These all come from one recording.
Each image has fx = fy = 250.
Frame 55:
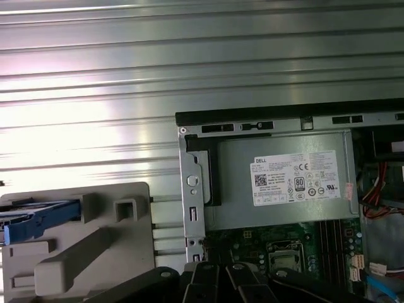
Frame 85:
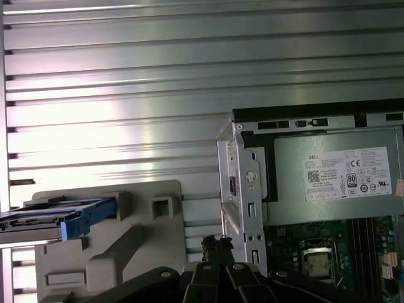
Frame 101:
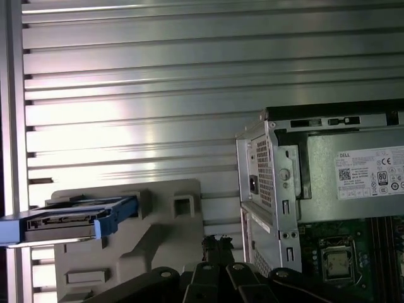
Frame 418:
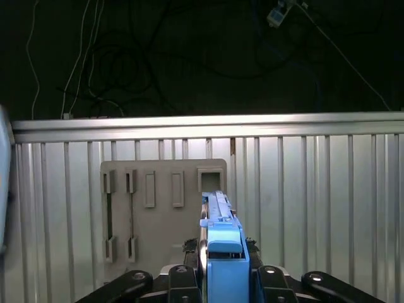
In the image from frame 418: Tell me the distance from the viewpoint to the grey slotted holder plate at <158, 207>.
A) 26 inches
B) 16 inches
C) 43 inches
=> B) 16 inches
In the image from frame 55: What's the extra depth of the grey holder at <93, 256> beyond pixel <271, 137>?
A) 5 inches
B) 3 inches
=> B) 3 inches
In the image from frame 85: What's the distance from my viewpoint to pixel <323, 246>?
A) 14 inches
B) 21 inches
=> A) 14 inches
